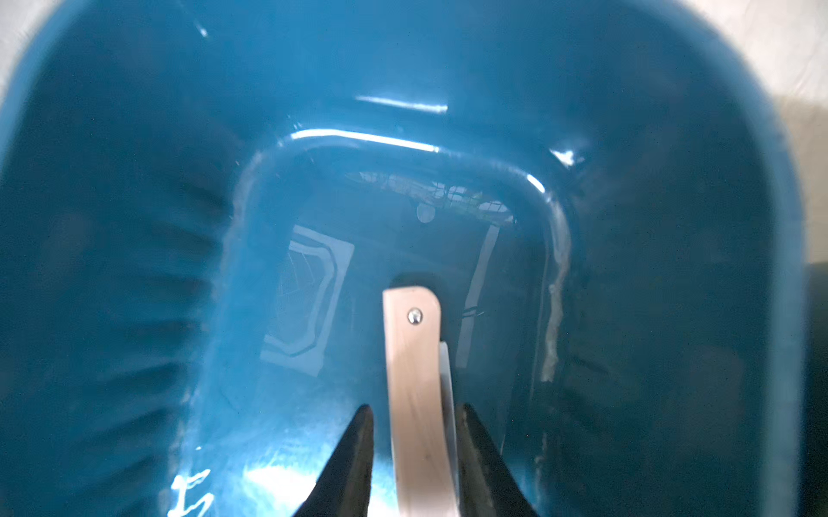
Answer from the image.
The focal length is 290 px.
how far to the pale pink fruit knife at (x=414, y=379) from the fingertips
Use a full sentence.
The gap from the gripper tips to the pale pink fruit knife at (x=414, y=379) is around 0.017 m.
